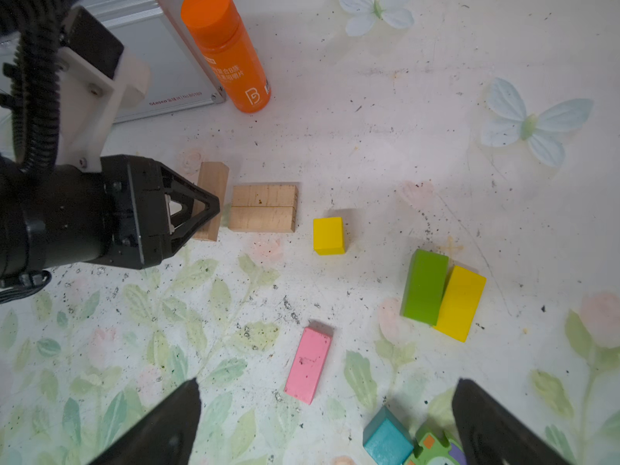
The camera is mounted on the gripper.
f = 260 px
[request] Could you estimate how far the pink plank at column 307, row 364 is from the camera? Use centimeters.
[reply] 24.6cm
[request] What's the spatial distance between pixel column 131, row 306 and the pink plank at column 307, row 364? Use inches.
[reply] 8.8in
